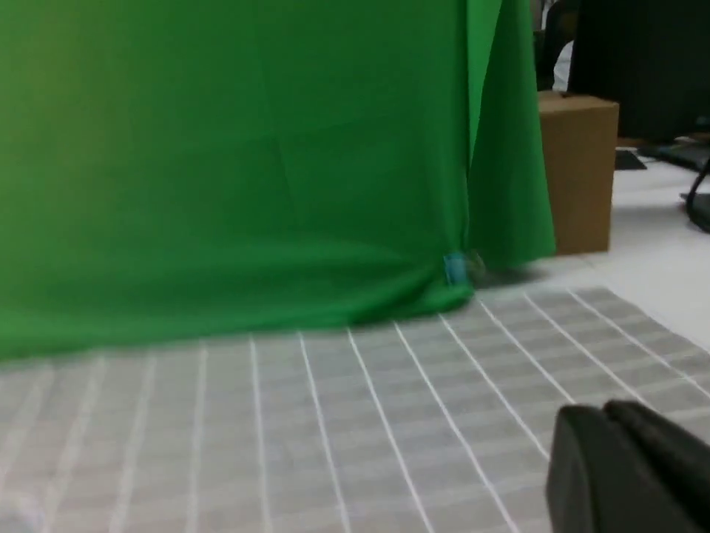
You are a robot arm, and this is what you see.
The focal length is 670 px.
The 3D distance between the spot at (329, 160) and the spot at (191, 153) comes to 12.0 cm.
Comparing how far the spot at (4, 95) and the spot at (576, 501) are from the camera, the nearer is the spot at (576, 501).
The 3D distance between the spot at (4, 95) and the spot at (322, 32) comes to 26.2 cm.
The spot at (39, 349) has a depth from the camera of 61.8 cm.
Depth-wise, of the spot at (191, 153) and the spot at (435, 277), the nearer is the spot at (191, 153).
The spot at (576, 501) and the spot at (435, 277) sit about 56.6 cm from each other.
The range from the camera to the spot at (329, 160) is 60.2 cm.
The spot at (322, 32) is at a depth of 55.8 cm.
